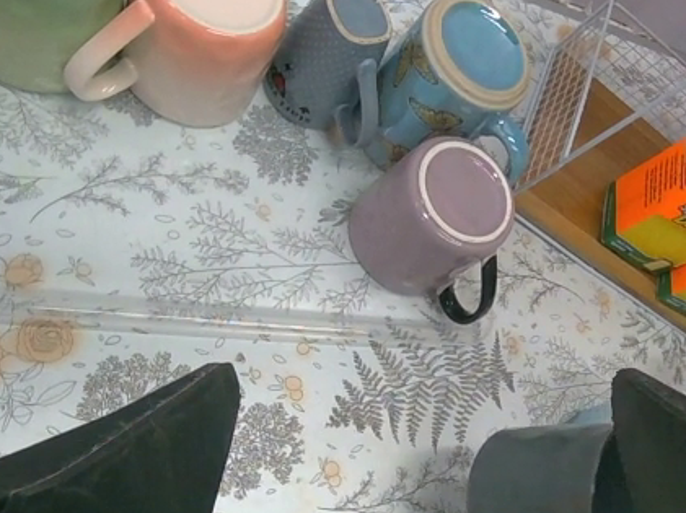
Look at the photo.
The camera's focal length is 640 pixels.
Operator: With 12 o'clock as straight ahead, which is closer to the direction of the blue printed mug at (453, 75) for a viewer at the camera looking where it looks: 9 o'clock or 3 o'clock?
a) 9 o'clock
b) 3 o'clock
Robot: b)
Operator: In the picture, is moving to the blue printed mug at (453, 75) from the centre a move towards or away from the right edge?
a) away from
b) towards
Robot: b)
